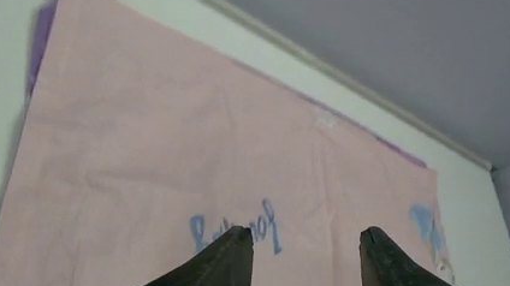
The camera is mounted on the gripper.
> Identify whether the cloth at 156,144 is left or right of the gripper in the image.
left
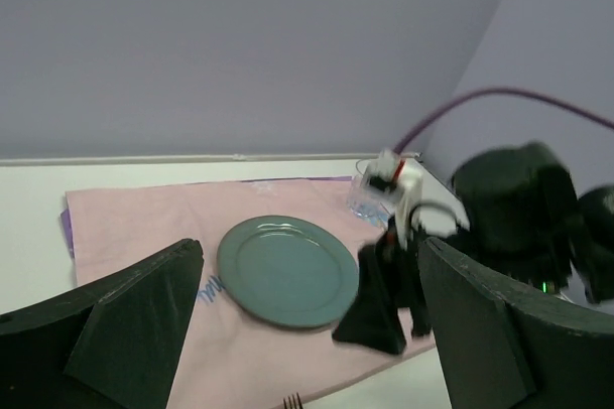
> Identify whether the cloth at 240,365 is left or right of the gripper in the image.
left
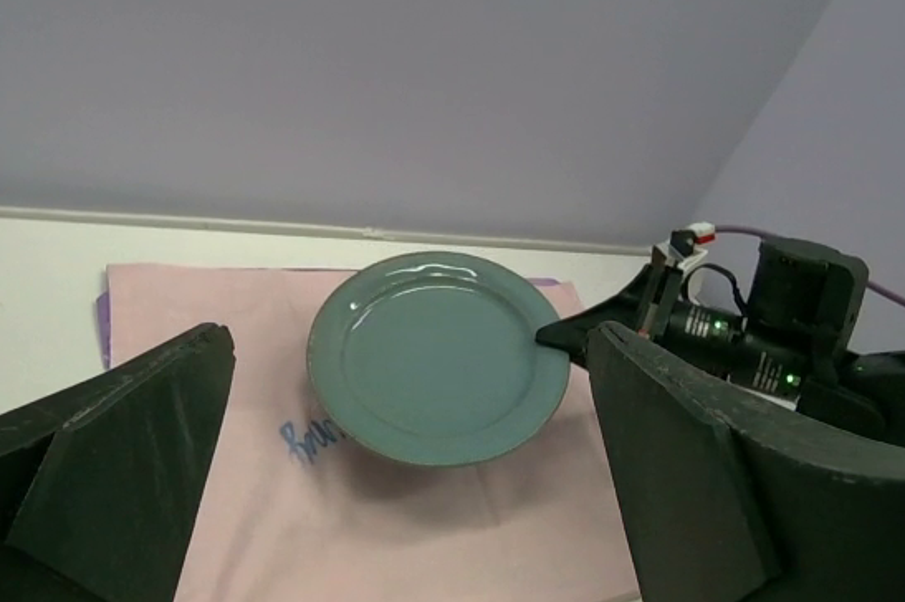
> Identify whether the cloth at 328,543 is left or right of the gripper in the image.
left
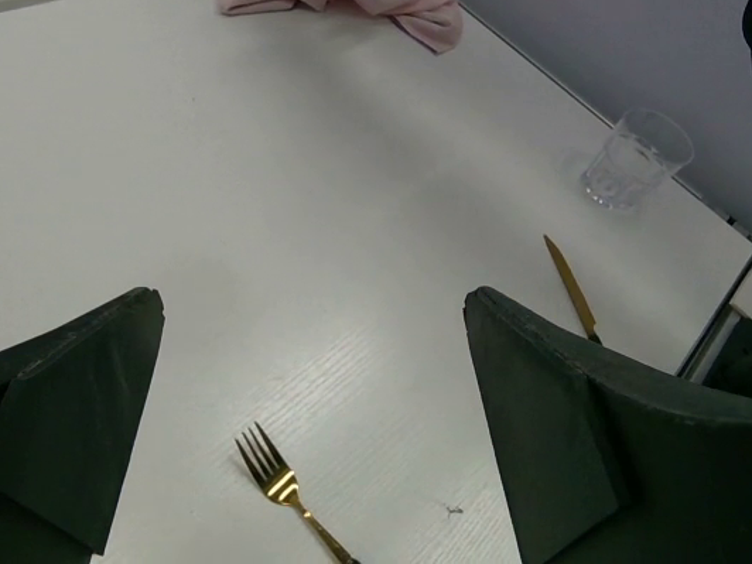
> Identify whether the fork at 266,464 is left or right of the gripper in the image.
left
